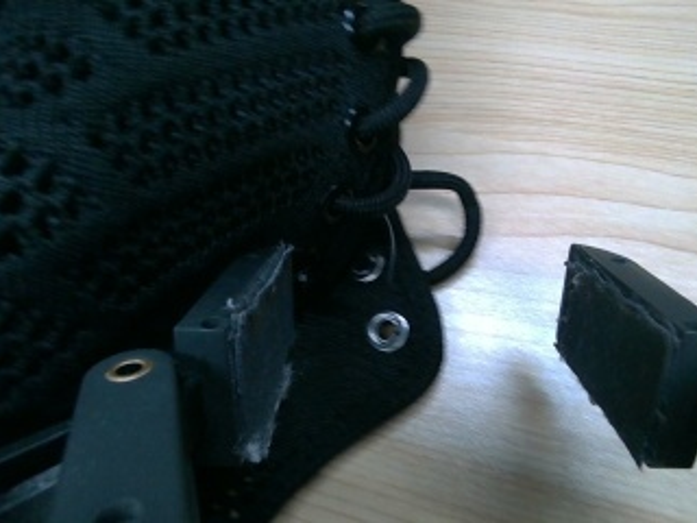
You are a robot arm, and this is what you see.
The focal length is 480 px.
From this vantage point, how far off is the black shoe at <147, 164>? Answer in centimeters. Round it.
It's about 9 cm away.
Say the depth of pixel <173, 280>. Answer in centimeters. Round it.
I'd say 10 cm.
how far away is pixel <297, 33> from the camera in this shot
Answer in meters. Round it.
Maybe 0.10 m.
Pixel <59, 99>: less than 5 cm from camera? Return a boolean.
False
